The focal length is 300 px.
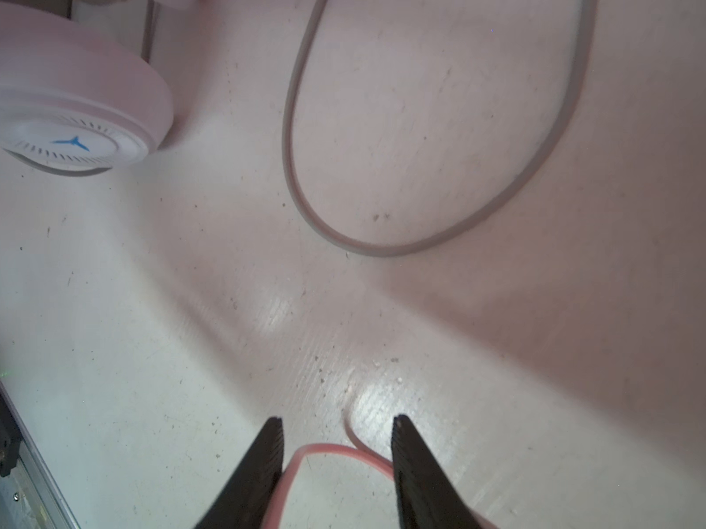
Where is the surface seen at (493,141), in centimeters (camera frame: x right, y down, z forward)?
(5.5, -4.5, 11.9)

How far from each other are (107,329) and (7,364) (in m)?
0.246

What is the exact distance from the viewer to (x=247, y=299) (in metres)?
0.176

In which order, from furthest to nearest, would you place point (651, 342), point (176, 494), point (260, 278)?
point (176, 494) → point (260, 278) → point (651, 342)

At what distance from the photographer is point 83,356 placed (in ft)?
0.865

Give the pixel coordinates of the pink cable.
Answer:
(328, 450)

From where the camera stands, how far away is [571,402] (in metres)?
0.115

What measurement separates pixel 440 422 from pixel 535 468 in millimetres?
37

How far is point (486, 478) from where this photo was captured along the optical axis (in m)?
0.129

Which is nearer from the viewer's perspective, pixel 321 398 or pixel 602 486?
pixel 602 486

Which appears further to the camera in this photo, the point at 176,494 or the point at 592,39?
the point at 176,494

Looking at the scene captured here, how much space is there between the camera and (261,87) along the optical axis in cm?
16.2

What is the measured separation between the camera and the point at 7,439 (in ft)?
1.096

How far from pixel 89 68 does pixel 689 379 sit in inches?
10.06

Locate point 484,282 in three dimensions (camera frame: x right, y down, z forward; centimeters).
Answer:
(5.3, 0.7, 12.4)

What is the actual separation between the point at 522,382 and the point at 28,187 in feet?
1.478

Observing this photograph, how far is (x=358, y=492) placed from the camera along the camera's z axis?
15.4cm

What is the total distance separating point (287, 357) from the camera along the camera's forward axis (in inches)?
6.59
